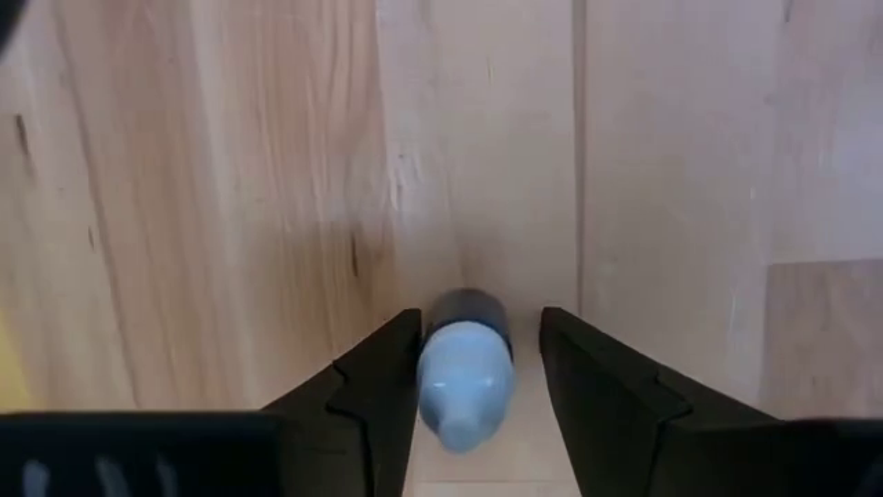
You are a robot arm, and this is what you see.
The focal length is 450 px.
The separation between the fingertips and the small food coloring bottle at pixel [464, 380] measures 28 millimeters.
